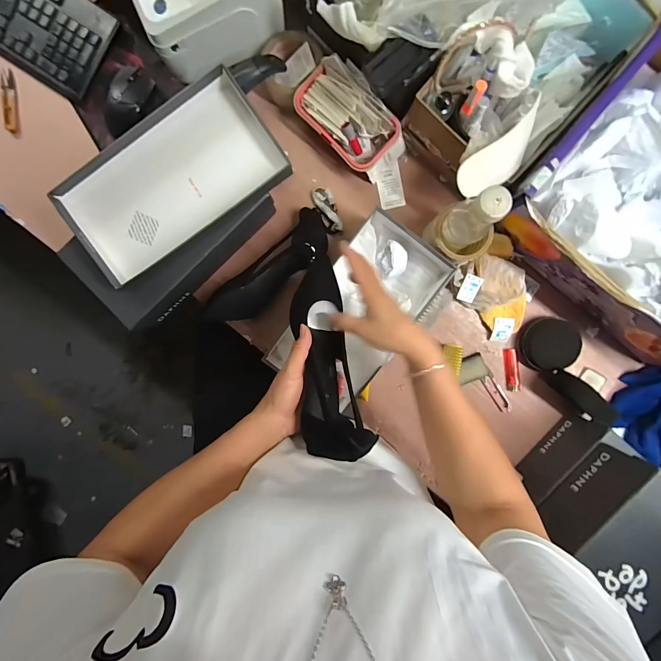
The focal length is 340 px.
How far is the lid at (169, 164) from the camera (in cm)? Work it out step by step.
Edge pixels: (76, 238), (257, 116)
Actual span across the view ≈ 31.7 cm
Span in the image = sqrt((257 - 76)^2 + (238 - 116)^2) = 218 px
Depth = focal length * actual span / span in the image = 340 * 31.7 / 218 = 49.4 cm
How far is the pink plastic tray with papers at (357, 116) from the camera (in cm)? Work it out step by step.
Edge pixels: (314, 70), (399, 157)
Actual span across the view ≈ 19.5 cm
Span in the image = sqrt((399 - 314)^2 + (157 - 70)^2) = 122 px
Depth = focal length * actual span / span in the image = 340 * 19.5 / 122 = 54.3 cm
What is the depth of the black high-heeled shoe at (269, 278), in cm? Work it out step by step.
Edge pixels: (207, 321), (319, 212)
Actual span across the view ≈ 26.4 cm
Span in the image = sqrt((319 - 207)^2 + (321 - 212)^2) = 156 px
Depth = focal length * actual span / span in the image = 340 * 26.4 / 156 = 57.5 cm
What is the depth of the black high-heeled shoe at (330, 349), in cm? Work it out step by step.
Edge pixels: (311, 263), (361, 459)
Actual span across the view ≈ 25.6 cm
Span in the image = sqrt((361 - 311)^2 + (459 - 263)^2) = 202 px
Depth = focal length * actual span / span in the image = 340 * 25.6 / 202 = 43.1 cm
